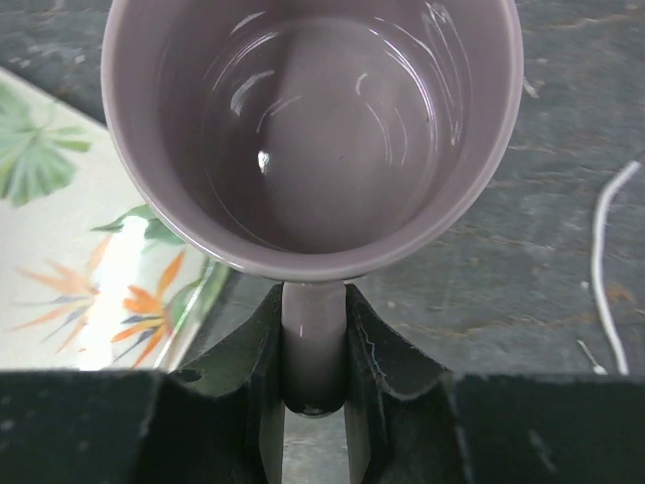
Compared with the spot at pixel x=308, y=338, is the spot at pixel x=394, y=94 closer to the camera? True or false?
false

What's the depth to the spot at pixel x=290, y=71?
13.8 centimeters

Please give distance of the spot at pixel x=308, y=338 from the spot at pixel x=352, y=344.
1.5 centimeters

Estimate how far from the lens the spot at pixel x=572, y=105 is.
27.2 centimeters

ok so the spot at pixel x=352, y=344 and the spot at pixel x=23, y=223, which one is further away from the camera in this shot
the spot at pixel x=23, y=223

Estimate the distance from the camera to the spot at pixel x=381, y=91.
13.8 centimeters

If you measured straight from the spot at pixel x=381, y=91 to the spot at pixel x=572, y=105 with a ruler, what would you get?
19.6 centimeters

I'd like to know the distance between the spot at pixel x=290, y=71 and the spot at pixel x=23, y=223.
19.6 centimeters

